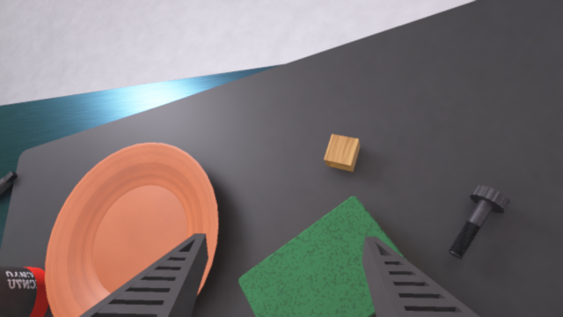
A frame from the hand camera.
<question>Tell me the distance from the camera to the plate near (126, 224). In centimeters, please. Write numbers in words.</question>
<answer>Thirty-four centimetres</answer>
<question>i need the depth for the spot at pixel (431, 246)
In centimeters, please. Write numbers in words.</question>
<answer>Twenty-five centimetres</answer>
<question>I'm wondering how far the plug near (7, 181) is from the plate near (126, 224). In centimeters, please. Write numbers in words.</question>
<answer>Twenty centimetres</answer>
<question>How far is the spot at pixel (456, 231) from the block near (342, 152) in centimeters? Write numbers in words.</question>
<answer>Eleven centimetres</answer>
<question>Can you measure the bolt near (478, 216) to the sponge near (318, 269) in centimeters? Write numbers in words.</question>
<answer>Twelve centimetres</answer>
<question>Find the distance between the plug near (7, 181) and the camera. In centimeters, please. Write numbers in words.</question>
<answer>Forty-one centimetres</answer>
<question>For this image, determine the depth of the block near (342, 152). In centimeters, please. Write numbers in words.</question>
<answer>Twenty-eight centimetres</answer>
